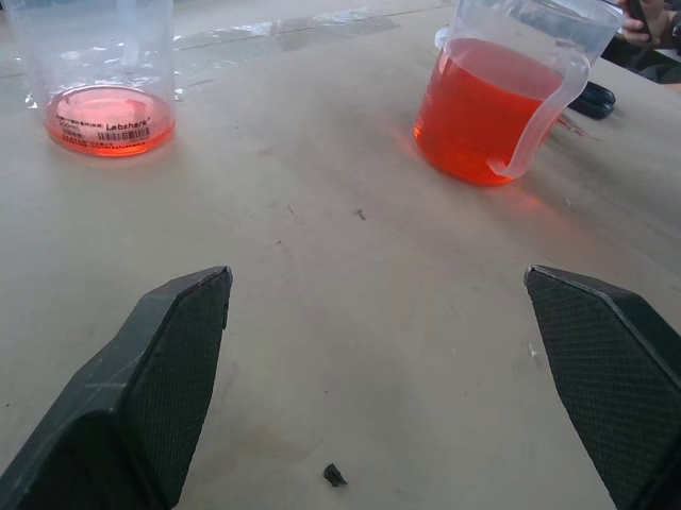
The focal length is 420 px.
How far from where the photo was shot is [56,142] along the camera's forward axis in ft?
0.675

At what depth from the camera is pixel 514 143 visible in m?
0.244

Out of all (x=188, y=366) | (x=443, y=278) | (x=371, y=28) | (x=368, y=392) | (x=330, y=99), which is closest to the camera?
(x=188, y=366)

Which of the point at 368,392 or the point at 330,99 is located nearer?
the point at 368,392

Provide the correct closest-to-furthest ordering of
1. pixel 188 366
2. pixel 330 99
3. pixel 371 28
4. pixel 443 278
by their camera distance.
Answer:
pixel 188 366, pixel 443 278, pixel 330 99, pixel 371 28

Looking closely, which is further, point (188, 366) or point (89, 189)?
point (89, 189)

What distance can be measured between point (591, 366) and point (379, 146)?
218 mm

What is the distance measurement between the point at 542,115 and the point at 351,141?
0.361 ft

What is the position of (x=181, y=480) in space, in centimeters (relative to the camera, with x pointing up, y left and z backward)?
(-3.6, 2.6, -6.8)

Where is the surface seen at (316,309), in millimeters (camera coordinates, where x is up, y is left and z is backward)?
(-20, 10, -167)

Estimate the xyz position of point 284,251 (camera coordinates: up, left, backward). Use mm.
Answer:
(3, 25, -187)

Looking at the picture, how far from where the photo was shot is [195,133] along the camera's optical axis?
235mm

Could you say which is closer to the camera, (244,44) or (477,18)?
(477,18)

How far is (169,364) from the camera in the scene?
2.64 inches

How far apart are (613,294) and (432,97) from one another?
209mm

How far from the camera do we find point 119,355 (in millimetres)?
62

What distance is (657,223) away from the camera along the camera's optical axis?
0.923 ft

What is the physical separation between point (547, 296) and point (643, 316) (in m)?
0.024

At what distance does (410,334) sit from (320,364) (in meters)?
0.040

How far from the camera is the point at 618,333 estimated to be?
6.9 centimetres

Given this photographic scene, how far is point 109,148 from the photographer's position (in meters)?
0.204

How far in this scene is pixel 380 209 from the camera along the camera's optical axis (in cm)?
22.5
